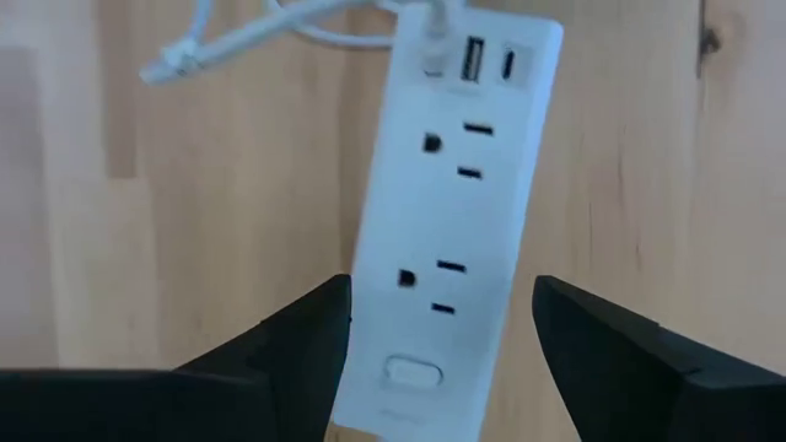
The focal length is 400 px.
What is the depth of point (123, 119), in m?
0.171
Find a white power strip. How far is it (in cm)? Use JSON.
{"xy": [443, 210], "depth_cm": 11.1}
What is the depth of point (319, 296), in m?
0.087
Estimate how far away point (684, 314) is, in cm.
15.5
